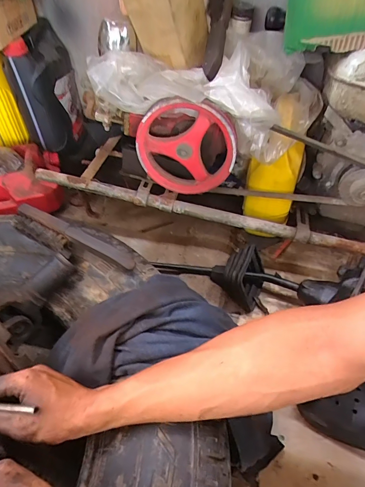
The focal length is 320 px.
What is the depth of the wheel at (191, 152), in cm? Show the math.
Opposite edges: (135, 146), (236, 146)
Physical size ≈ 18.7 cm
Apparent size = 236 - 135 = 101 px
Depth = focal length · physical size / apparent size = 320 · 18.7 / 101 = 59.2 cm
